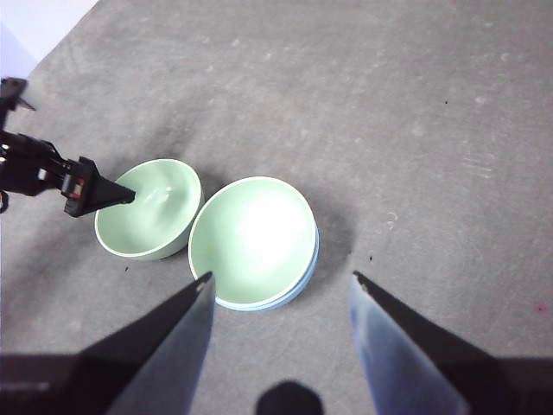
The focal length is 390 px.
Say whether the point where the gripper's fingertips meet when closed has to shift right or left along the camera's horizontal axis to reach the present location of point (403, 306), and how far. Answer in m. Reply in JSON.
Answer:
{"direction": "right", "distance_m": 0.033}

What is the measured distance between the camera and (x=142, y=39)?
2.464 ft

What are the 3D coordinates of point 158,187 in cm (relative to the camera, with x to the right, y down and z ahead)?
(-16.5, -2.5, 51.6)

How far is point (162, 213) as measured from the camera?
51.2cm

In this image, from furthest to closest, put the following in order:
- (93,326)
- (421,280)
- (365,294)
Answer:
(93,326) > (421,280) > (365,294)

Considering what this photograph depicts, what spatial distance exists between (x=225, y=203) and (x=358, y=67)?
0.301 m

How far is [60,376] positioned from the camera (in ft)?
0.176

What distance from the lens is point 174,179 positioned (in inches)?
20.02

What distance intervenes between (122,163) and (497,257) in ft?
1.671

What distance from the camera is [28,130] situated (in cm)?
68.5

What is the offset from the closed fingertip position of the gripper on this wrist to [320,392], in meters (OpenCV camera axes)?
(0.035, 0.149, 0.232)

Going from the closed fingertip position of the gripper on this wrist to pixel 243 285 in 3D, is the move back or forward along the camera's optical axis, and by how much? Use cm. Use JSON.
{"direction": "forward", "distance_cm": 27.4}

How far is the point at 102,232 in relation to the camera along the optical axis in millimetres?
455

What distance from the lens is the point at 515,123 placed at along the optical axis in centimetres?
45.9

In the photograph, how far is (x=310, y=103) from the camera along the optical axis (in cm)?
55.9

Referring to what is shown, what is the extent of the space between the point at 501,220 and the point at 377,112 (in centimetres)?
20.6

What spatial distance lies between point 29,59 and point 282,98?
56.4 cm

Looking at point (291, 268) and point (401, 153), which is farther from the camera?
point (401, 153)

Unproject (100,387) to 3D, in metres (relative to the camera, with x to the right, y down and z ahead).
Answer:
(-0.029, 0.029, 0.063)

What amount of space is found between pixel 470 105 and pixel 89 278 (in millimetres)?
525

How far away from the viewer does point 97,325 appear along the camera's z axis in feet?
1.502

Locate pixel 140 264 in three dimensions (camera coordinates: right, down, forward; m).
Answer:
(-0.179, 0.074, 0.489)

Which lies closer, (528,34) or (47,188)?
(47,188)

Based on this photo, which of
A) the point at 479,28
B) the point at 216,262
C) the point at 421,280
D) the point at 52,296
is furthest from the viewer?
the point at 479,28

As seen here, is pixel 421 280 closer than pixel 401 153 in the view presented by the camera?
Yes

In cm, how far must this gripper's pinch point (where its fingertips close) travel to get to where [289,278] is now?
26.9

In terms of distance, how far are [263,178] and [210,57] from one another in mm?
359
